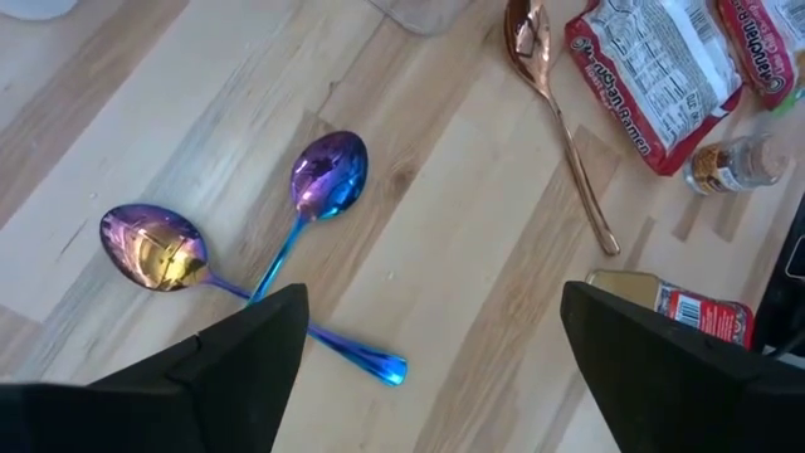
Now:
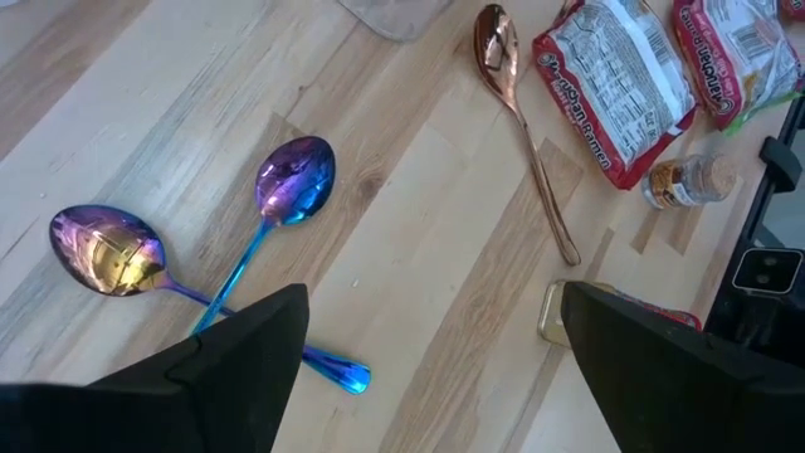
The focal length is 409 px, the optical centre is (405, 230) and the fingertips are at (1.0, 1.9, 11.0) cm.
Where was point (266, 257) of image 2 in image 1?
[303, 251]
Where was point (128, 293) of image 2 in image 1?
[173, 288]
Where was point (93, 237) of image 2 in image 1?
[139, 235]
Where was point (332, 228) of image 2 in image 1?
[366, 221]
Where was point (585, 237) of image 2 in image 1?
[624, 225]
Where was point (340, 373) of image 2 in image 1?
[376, 364]
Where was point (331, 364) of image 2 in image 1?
[367, 356]
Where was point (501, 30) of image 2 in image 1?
[532, 16]
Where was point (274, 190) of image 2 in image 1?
[308, 186]
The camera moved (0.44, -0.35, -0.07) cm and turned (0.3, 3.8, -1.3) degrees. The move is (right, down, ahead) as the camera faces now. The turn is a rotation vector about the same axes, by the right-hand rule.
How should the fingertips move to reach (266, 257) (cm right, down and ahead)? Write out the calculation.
Same point in image 1: (303, 251)
Lens distortion: small
Corrected for the turn = (303, 251) rotated by (-0.3, -3.8, 1.3) degrees = (273, 251)
Parallax in x = 273 - 266 = 7 px, too small to triangulate
Depth by eye ≈ 25.2 cm
Right of the camera = (x - centre x) × depth / focal length = (266 - 405) × 25.2 / 409 = -8.6 cm
Down from the camera = (y - centre y) × depth / focal length = (257 - 230) × 25.2 / 409 = 1.7 cm
From the fingertips = (right, down, depth) - fingertips = (-8.6, 1.7, 25.2) - (1.0, 1.9, 11.0) = (-9.6, -0.2, 14.2) cm
Is that point where the fingertips would close? no
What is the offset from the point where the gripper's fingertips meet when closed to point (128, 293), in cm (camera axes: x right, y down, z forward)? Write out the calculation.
Same point in image 1: (173, 288)
Lens distortion: small
Corrected for the turn = (173, 288) rotated by (-0.3, -3.8, 1.3) degrees = (134, 287)
Parallax in x = 134 - 128 = 6 px, too small to triangulate
Depth by eye ≈ 21.6 cm
Right of the camera ≈ -14.8 cm
Down from the camera ≈ 3.4 cm
From the fingertips = (right, down, depth) - fingertips = (-14.8, 3.4, 21.6) - (1.0, 1.9, 11.0) = (-15.8, 1.5, 10.6) cm
Is that point where the fingertips would close? no
